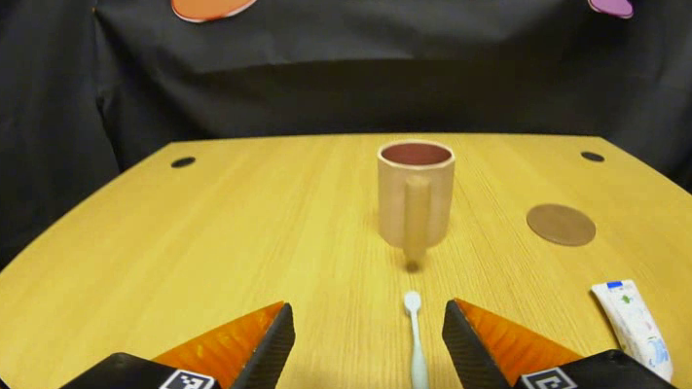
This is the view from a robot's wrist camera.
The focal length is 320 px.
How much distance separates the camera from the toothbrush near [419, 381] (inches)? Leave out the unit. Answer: 6.7
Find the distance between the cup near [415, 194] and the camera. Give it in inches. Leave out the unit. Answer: 9.7
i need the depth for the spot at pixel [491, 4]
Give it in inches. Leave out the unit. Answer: 18.7
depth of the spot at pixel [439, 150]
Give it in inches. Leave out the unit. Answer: 11.7
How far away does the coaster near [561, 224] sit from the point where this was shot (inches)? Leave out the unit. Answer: 12.3
